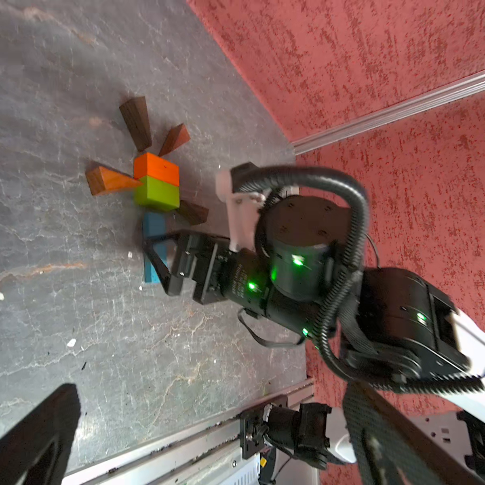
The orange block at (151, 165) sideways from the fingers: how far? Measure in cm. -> left by 8.1
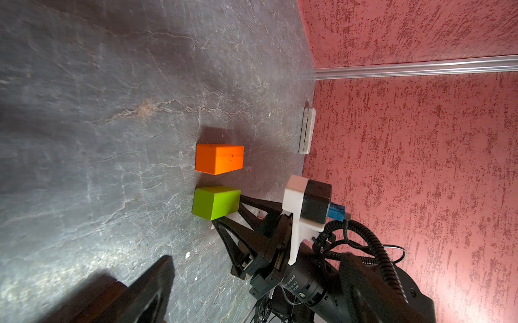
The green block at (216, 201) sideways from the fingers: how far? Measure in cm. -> left by 4.7
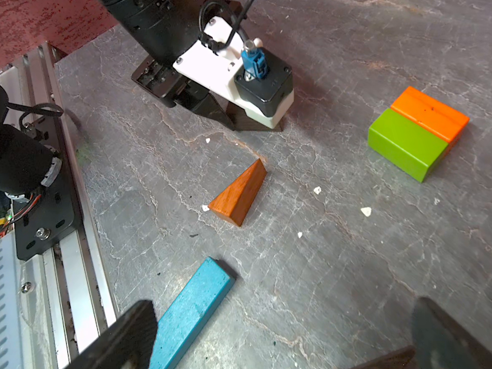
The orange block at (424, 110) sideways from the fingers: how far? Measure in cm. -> right by 13.0
